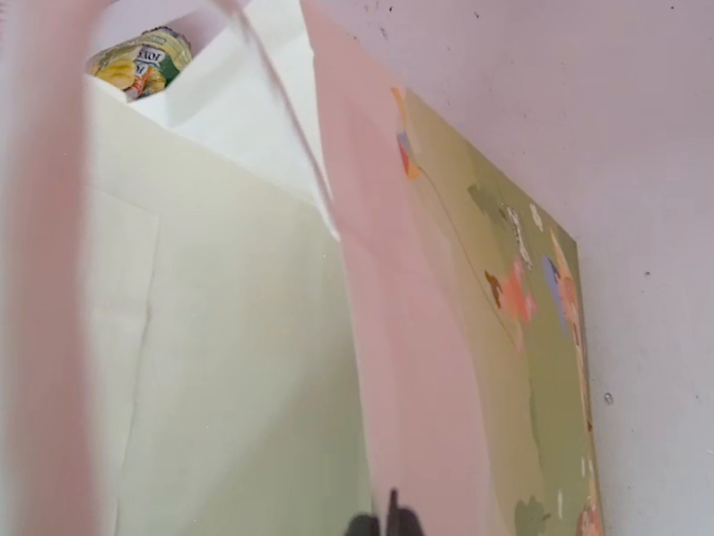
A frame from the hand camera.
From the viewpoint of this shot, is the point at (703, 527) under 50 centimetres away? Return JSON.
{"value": true}
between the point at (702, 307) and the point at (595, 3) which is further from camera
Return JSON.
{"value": "point at (595, 3)"}
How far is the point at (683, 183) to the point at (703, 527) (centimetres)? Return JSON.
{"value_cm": 17.9}
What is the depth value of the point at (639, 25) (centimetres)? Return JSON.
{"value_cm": 39.3}
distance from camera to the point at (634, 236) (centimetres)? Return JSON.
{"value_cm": 36.4}
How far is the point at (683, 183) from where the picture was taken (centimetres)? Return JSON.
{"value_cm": 36.1}
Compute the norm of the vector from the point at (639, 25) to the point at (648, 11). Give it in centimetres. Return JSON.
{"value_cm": 1.2}
